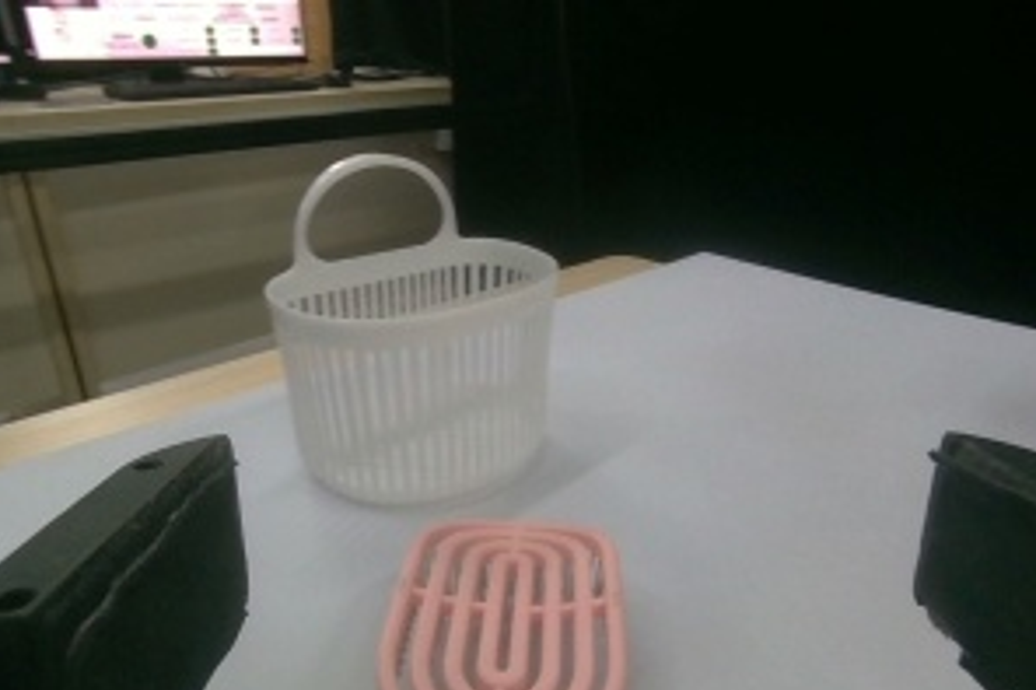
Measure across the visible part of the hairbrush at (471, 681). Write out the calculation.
Actual size ≈ 6.8 cm
Opposite edges: (379, 681), (624, 681)
Size in pixels = 624 - 379 = 245 px
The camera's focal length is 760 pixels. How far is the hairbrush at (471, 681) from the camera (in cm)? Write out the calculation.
Depth = focal length × actual size / size in pixels = 760 × 6.8 / 245 = 21.1 cm
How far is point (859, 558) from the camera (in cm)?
31.5
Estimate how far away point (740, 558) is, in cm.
31.4
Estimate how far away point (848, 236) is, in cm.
95.1
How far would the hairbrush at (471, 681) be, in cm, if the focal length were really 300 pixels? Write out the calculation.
Depth = focal length × actual size / size in pixels = 300 × 6.8 / 245 = 8.3 cm
